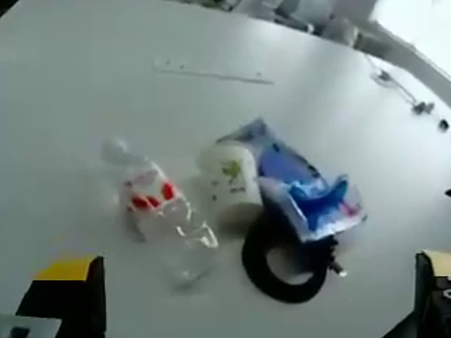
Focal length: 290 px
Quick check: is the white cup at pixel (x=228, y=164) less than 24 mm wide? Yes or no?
No.
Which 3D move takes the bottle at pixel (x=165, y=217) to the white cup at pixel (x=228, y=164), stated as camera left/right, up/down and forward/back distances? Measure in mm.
55 mm right, 46 mm up and 70 mm forward.
